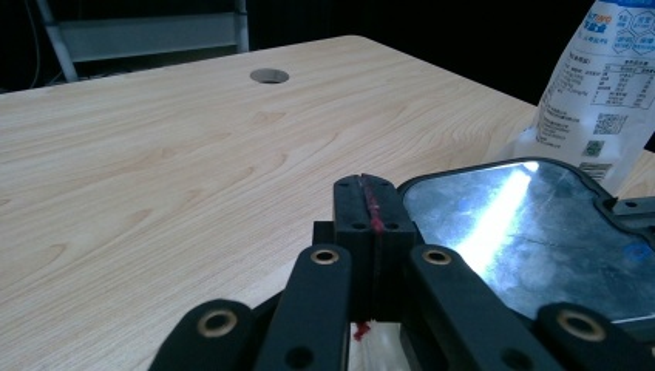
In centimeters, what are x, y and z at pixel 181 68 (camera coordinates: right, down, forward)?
(-18.3, -14.7, 41.2)

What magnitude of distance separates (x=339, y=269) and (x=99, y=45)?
163.1cm

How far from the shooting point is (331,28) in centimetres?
138.2

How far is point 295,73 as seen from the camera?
436 mm

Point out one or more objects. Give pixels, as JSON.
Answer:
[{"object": "lid", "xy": [543, 234]}]

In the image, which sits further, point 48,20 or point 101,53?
point 101,53

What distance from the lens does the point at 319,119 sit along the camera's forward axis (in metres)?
0.350

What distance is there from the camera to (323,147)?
1.018ft

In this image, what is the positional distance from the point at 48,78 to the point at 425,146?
5.362 feet

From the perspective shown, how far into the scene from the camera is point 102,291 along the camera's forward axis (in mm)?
181

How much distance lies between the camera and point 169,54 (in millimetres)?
1474

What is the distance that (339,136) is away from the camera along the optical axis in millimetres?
327

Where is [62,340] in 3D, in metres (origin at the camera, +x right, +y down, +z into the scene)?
(-0.128, 0.074, 0.159)

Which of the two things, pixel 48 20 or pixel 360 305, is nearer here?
pixel 360 305

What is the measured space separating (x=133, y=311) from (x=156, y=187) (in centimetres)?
10.0

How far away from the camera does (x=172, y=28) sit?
1.426 metres

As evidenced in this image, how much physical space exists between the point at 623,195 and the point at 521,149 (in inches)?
4.59

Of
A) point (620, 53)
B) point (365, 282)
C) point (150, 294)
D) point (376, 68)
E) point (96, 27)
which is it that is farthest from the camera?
point (96, 27)
